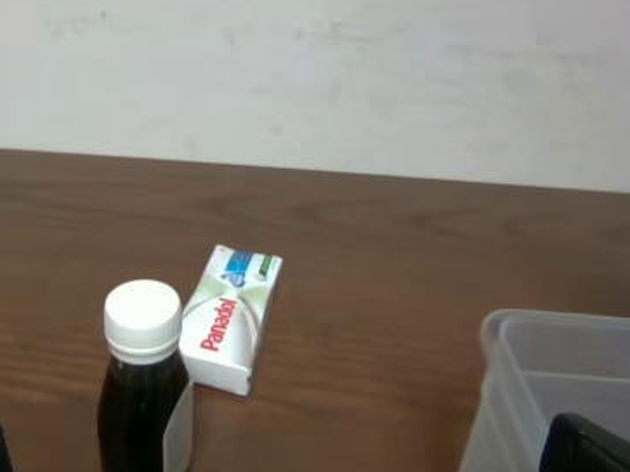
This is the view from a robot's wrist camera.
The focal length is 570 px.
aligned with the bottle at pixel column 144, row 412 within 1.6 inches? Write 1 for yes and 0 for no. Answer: 0
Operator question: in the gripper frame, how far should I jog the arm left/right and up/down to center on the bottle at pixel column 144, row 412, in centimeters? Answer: left 4.6 centimeters; down 8.5 centimeters
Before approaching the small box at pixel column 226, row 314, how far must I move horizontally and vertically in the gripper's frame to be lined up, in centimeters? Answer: left 2.2 centimeters; down 11.8 centimeters
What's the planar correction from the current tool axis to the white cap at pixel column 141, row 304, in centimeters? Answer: left 4.6 centimeters; down 4.4 centimeters
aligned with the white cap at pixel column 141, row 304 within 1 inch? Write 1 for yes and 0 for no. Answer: 0
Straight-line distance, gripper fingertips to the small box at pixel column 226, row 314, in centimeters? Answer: ~25.4 centimeters
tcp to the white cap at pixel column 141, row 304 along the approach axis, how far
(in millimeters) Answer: ~116 millimeters
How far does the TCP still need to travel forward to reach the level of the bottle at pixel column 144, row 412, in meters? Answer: ~0.101 meters
